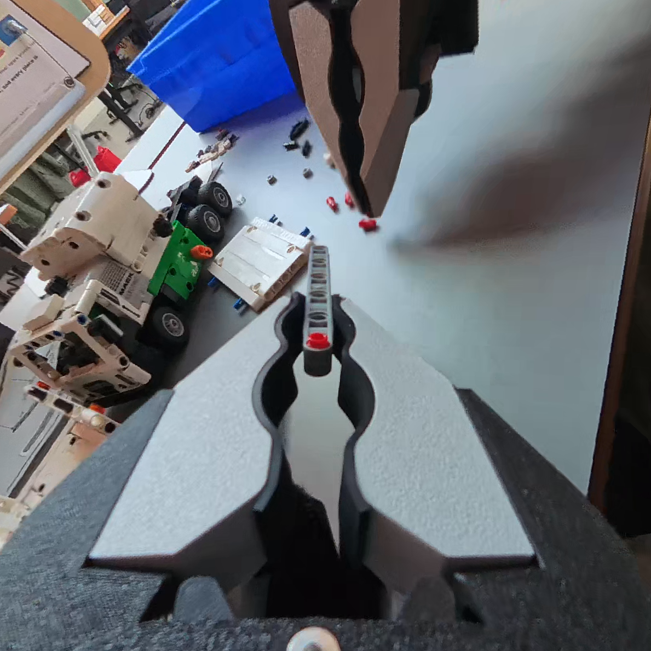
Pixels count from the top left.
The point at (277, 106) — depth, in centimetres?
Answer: 49.2 centimetres
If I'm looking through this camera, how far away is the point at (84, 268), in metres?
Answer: 0.275 metres
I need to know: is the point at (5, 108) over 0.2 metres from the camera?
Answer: Yes
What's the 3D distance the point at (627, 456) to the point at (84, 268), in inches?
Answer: 17.4 inches
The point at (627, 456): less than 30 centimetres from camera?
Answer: No
